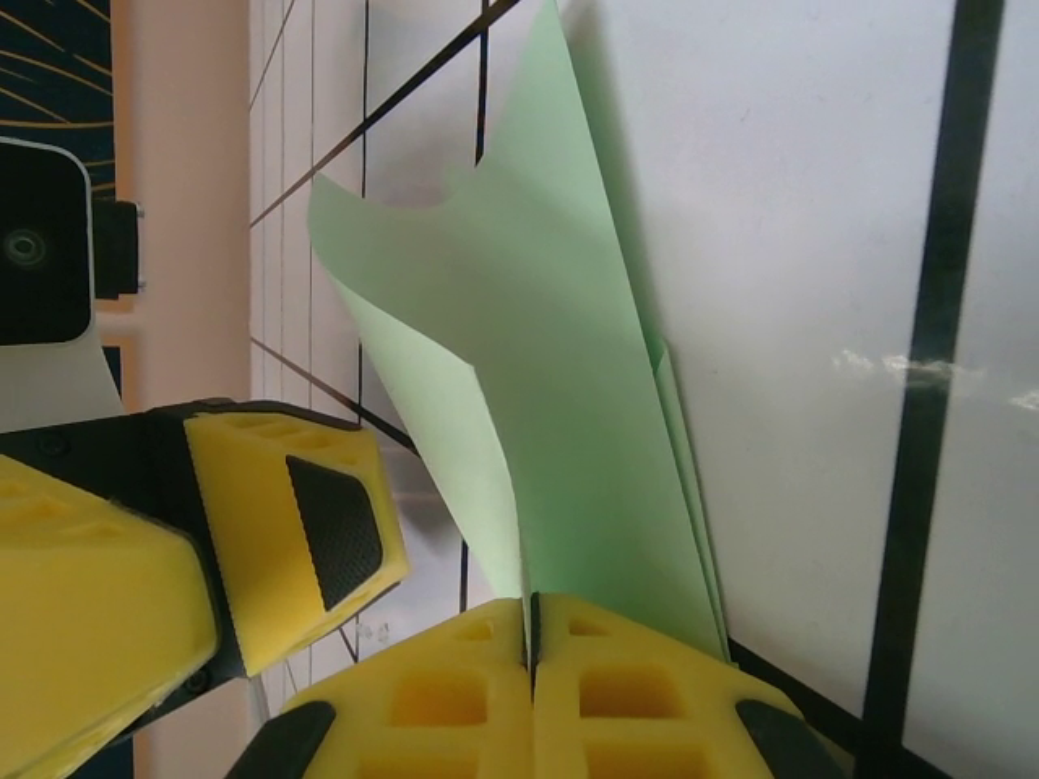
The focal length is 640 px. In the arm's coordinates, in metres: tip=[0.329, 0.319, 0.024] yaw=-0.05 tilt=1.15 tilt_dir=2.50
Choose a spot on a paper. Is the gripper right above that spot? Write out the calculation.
Paper: at (489, 299)
Spot straight below the gripper: (608, 619)
Offset right in the picture ≈ -0.031 m
Offset up in the picture ≈ 0.057 m
Picture right, in the arm's axes = (cos(yaw), sin(yaw)) = (cos(-0.05), sin(-0.05)) = (0.999, -0.050)
Picture up, in the arm's axes = (-sin(yaw), cos(yaw)) = (0.050, 0.999)
Move = offset right · picture right + offset up · picture up = -0.031 · (0.999, -0.050) + 0.057 · (0.050, 0.999) = (-0.028, 0.058) m
Target = tip + move = (0.329, 0.319) + (-0.028, 0.058) = (0.301, 0.377) m
Distance to move = √((-0.028)² + 0.058²) = 0.064 m
Lined up (within 0.02 m)? 0.064 ≥ 0.02, so no
